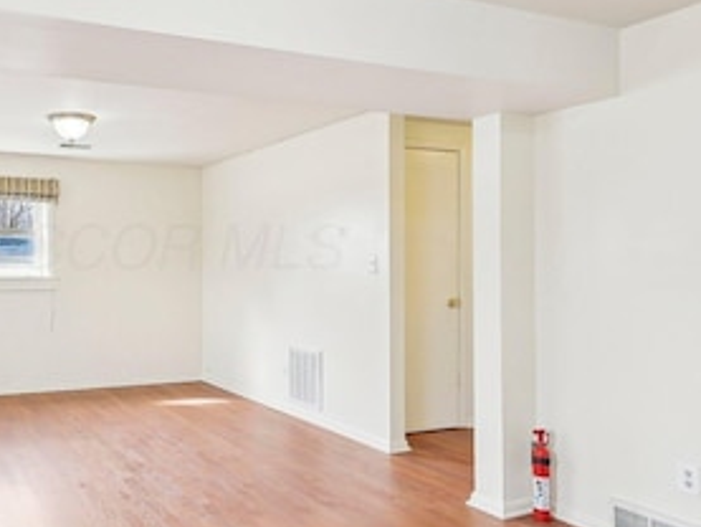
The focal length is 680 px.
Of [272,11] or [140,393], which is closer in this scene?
[272,11]

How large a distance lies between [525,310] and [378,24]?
1.74 m

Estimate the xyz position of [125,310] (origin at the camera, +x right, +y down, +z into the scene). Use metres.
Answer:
(-2.23, 0.47, 6.44)

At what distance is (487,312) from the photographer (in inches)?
147

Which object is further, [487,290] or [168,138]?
[168,138]

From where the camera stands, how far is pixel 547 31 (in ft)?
10.3

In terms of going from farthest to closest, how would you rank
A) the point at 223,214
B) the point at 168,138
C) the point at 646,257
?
1. the point at 223,214
2. the point at 168,138
3. the point at 646,257

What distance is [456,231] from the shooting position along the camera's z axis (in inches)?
217

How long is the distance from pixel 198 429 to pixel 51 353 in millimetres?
1997

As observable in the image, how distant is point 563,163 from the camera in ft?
12.0

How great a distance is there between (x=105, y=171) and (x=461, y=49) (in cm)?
438

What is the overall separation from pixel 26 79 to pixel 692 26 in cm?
306

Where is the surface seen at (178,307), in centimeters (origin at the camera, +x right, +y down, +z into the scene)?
(-178, 45, 679)

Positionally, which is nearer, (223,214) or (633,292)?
(633,292)

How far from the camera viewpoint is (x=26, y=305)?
19.3 feet

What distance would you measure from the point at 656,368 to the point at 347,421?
7.42ft

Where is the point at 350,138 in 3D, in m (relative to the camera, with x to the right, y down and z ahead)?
(-0.05, -0.90, 5.01)

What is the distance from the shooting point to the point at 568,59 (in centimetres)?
320

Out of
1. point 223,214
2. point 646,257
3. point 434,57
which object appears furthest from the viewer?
point 223,214

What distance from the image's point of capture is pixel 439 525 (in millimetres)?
3463

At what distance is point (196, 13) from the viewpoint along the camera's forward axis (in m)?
2.14

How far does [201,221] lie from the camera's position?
6907 millimetres

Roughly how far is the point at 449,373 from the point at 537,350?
5.87 ft
